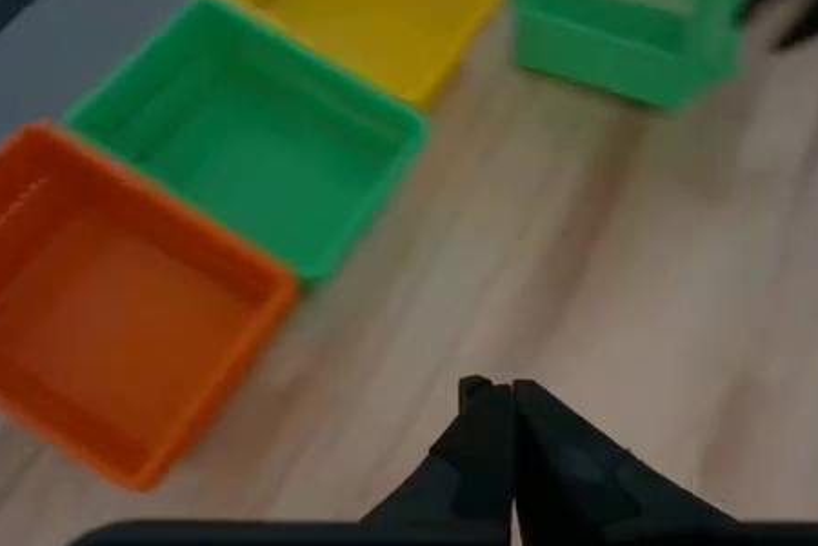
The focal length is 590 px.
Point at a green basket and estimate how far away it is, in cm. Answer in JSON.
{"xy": [260, 131], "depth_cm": 36.1}
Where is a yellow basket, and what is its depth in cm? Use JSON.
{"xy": [393, 26], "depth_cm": 40.3}
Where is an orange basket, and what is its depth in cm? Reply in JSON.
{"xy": [73, 297], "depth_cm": 31.3}
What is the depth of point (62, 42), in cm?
131.9
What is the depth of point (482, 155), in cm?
38.6
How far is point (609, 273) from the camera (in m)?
0.372
